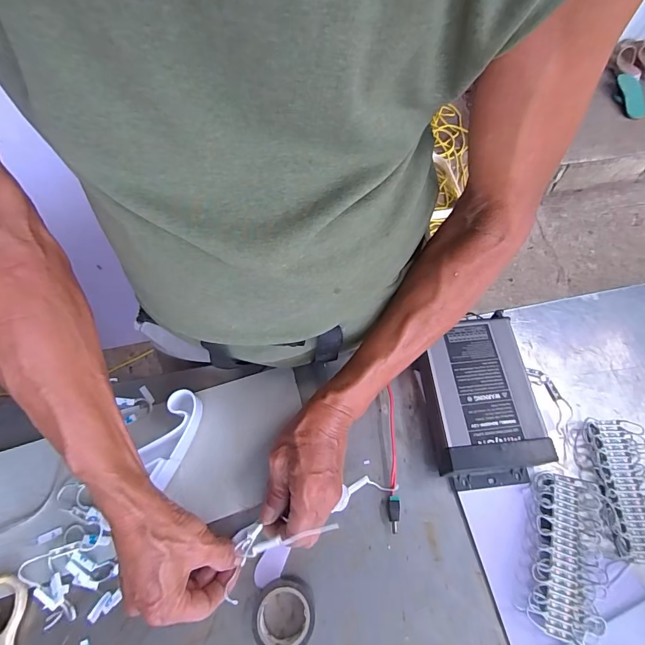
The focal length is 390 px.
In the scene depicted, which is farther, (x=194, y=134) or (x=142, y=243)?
(x=142, y=243)

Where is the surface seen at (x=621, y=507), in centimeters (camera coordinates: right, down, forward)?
(31.7, 19.5, 39.7)

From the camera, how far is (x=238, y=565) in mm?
385

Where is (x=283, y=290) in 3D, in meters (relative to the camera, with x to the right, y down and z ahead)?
(-0.028, -0.024, 0.287)

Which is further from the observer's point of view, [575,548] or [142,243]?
[575,548]

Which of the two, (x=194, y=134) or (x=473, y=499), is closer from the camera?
(x=194, y=134)

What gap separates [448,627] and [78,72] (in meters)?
0.505

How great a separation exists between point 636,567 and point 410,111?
0.482m

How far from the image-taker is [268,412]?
456 millimetres

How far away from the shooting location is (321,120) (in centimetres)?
21.6

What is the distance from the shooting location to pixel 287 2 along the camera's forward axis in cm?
15.7

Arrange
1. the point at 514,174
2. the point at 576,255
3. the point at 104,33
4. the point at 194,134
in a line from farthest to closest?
the point at 576,255, the point at 514,174, the point at 194,134, the point at 104,33

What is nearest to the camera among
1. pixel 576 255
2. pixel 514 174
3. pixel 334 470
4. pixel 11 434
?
pixel 514 174

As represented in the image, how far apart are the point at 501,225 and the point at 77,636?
0.529 metres

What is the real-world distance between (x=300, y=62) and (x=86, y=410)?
28.7cm

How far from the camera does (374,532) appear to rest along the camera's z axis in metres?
0.408

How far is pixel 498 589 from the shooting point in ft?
1.241

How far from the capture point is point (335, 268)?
0.939ft

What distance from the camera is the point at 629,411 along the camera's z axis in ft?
1.477

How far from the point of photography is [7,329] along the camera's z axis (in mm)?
280

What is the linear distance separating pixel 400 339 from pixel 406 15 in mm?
244

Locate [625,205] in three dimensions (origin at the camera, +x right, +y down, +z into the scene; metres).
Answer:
(1.272, -0.493, 1.540)

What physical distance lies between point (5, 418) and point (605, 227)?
1.884 metres
